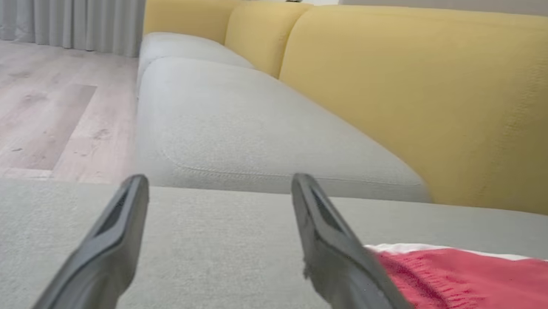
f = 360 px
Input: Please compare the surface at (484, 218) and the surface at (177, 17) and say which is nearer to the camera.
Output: surface at (484, 218)
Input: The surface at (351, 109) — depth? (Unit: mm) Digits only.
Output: 1127
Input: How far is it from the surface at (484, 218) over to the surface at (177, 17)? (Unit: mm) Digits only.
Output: 2598
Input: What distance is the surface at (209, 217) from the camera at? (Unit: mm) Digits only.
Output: 361
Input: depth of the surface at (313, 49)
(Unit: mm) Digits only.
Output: 1416
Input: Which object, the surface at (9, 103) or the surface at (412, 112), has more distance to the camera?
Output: surface at (9, 103)
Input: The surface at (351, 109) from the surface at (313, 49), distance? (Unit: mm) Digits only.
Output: 399
